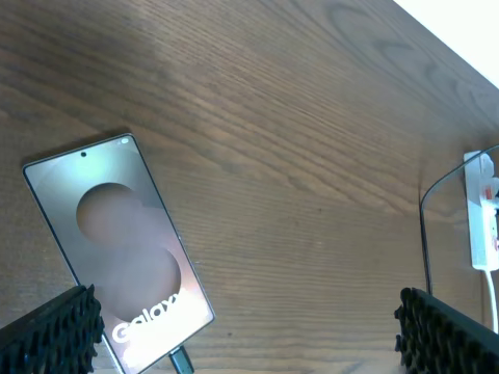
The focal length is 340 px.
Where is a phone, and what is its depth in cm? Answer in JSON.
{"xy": [92, 185], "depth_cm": 23.7}
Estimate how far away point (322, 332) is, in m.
0.353
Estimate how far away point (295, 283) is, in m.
0.341
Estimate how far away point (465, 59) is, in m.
0.694
